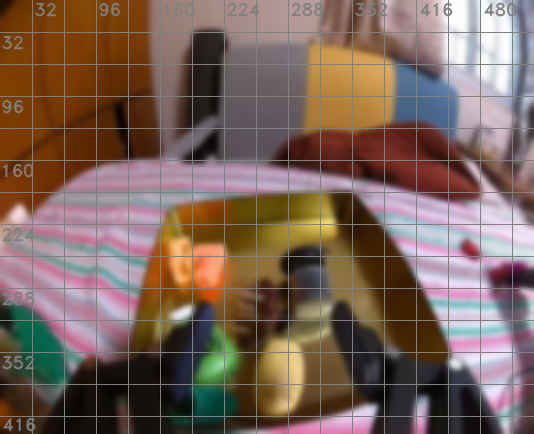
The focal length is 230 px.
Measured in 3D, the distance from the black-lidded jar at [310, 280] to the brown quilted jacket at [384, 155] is 0.412 m.
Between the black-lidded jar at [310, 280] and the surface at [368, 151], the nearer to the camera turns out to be the black-lidded jar at [310, 280].
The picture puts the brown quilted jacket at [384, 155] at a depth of 0.487 m.
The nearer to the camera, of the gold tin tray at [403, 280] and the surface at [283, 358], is the surface at [283, 358].
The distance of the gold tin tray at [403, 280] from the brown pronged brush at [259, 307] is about 0.162 m.
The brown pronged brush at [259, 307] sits 0.184 m from the camera.
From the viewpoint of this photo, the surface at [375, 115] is 0.848 m away.
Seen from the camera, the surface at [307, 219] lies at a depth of 0.362 m.
